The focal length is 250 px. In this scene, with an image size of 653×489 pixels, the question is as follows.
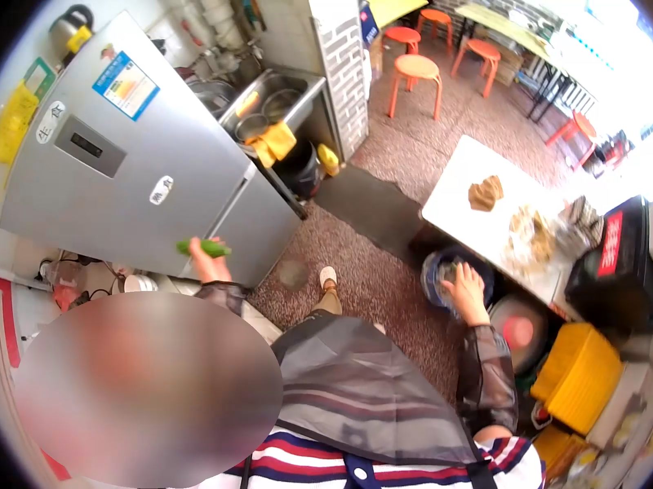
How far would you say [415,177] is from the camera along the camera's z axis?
148.7 centimetres

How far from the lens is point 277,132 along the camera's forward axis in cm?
89.0

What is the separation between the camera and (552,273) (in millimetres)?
744

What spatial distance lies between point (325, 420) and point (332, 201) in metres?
1.500

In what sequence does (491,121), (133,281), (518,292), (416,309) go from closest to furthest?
(133,281) → (518,292) → (416,309) → (491,121)

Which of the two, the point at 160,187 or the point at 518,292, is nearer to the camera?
the point at 160,187

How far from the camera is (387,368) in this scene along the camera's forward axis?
0.333 m

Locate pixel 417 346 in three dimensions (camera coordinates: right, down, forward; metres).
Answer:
(0.506, 0.572, 1.253)

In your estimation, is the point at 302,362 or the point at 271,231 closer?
the point at 302,362

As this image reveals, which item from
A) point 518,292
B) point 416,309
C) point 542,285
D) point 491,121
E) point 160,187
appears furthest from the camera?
point 491,121

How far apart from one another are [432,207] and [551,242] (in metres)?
0.575

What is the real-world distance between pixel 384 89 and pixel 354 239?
4.268 ft

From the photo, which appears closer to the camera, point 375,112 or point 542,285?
point 542,285

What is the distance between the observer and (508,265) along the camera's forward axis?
800 millimetres

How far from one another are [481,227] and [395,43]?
2116 mm

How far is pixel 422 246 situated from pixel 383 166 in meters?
0.608

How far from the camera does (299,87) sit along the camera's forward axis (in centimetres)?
96.4

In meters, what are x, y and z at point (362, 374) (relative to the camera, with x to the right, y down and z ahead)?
(0.048, 0.180, 0.313)

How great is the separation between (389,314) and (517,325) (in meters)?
0.712

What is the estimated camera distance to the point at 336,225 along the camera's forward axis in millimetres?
1498

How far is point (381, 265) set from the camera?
1405 mm

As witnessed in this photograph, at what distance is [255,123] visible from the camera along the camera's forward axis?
41.68 inches

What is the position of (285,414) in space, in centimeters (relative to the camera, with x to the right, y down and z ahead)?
(-4.1, 16.2, 19.9)
